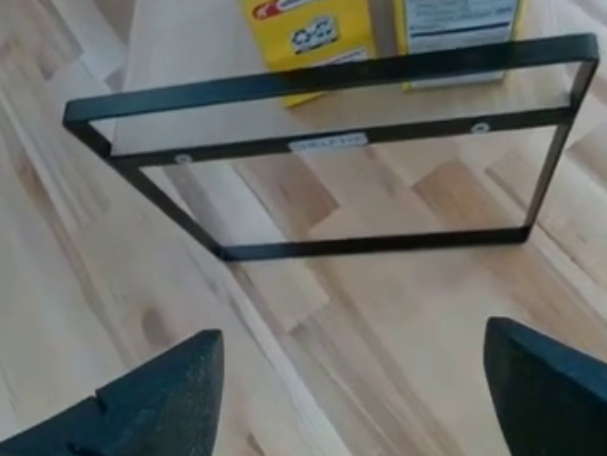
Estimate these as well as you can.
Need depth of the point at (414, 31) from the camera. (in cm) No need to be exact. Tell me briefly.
Measured from the camera, the point at (414, 31) is 19 centimeters away.
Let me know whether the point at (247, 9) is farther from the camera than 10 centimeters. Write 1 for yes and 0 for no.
1
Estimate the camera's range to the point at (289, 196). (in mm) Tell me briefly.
The point at (289, 196) appears at a camera distance of 394 millimeters.
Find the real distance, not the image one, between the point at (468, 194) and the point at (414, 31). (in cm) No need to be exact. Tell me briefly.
Between the point at (468, 194) and the point at (414, 31), the distance is 19 centimeters.
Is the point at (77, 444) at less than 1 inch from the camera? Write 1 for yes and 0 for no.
0
